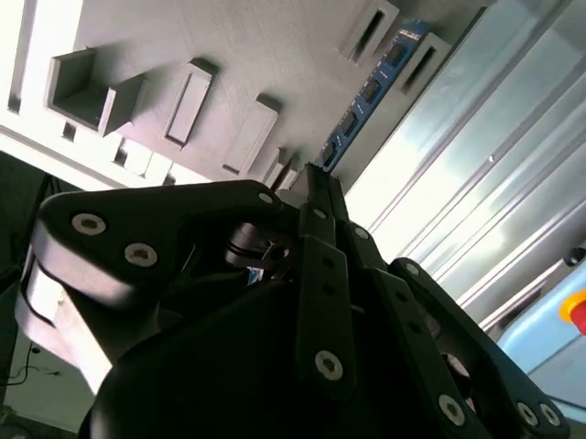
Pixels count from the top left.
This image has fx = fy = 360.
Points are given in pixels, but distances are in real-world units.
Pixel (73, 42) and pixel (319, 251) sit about 9.3 in from each other.
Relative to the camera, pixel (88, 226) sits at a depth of 3.0 in.
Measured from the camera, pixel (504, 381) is 3.5 in away.
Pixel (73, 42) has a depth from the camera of 9.2 in.
